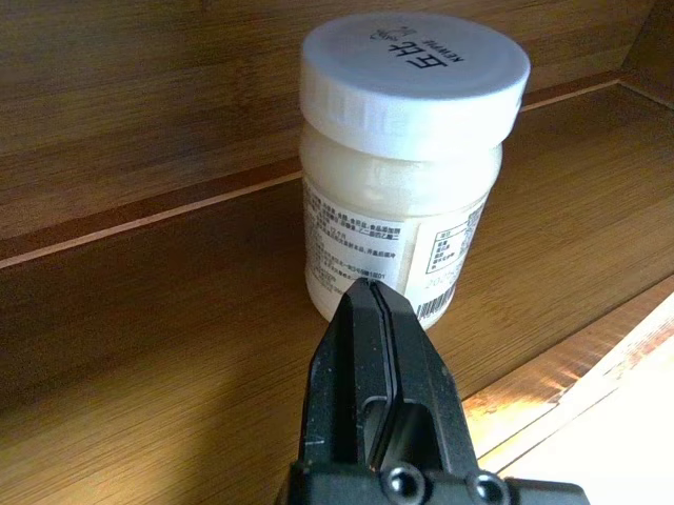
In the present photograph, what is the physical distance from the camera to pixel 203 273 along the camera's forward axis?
18.1 cm

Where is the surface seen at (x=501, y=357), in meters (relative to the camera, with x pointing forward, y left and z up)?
(0.154, -0.061, -0.038)

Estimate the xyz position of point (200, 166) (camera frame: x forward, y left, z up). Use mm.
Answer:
(213, 70, 45)

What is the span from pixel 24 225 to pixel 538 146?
287mm

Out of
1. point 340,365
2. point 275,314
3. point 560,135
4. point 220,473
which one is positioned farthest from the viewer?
point 560,135

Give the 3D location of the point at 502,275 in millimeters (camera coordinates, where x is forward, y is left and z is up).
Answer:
(184, -74, -9)

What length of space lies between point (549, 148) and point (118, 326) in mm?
259

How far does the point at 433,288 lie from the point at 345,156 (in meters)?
0.054

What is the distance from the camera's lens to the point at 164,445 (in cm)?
13.0

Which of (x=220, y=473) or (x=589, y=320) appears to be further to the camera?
(x=589, y=320)

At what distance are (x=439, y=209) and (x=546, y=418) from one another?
0.087 m

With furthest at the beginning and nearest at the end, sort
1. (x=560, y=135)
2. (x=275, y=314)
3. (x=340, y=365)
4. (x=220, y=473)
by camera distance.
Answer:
(x=560, y=135) > (x=275, y=314) > (x=220, y=473) > (x=340, y=365)

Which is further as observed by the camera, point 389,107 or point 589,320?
point 589,320

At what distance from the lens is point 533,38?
0.898 ft

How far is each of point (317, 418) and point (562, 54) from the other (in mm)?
331

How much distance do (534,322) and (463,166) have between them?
9.3 centimetres

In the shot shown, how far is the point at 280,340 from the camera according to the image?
156 millimetres

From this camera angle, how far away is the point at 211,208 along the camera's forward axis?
0.210 meters

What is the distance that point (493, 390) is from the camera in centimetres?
14.4

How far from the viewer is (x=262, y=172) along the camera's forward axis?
0.222 metres

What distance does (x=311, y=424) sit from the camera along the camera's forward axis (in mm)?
67

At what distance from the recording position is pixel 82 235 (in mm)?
195
